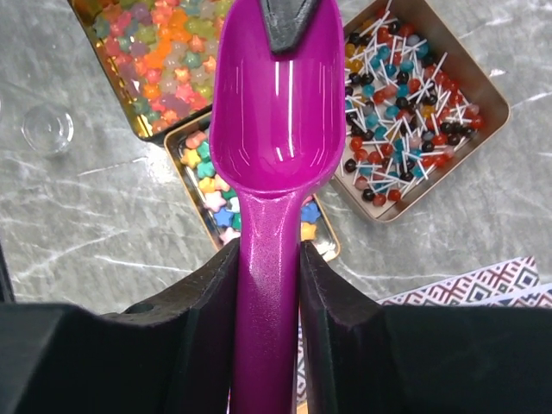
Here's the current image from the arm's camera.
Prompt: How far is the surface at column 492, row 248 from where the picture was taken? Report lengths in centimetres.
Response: 40.2 cm.

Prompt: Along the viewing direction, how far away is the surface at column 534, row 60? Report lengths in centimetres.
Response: 39.6 cm.

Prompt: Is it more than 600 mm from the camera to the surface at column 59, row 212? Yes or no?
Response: No.

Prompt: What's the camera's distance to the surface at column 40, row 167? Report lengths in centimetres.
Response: 39.2 cm.

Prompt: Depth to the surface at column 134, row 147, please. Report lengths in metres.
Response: 0.392 m.

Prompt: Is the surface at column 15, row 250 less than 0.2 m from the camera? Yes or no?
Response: No.

